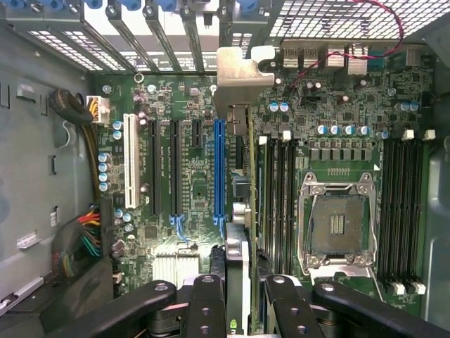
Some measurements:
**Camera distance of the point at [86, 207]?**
About 0.252 m.

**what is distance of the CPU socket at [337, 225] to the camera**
The camera is 0.272 m from the CPU socket at [337, 225].

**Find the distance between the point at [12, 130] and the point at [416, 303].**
The distance is about 0.381 m.

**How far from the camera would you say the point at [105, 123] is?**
Roughly 0.252 m.

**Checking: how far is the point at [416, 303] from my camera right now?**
Around 0.281 m.

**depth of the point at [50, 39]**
About 0.174 m from the camera.

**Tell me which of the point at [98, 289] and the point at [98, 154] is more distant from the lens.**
The more distant is the point at [98, 154].

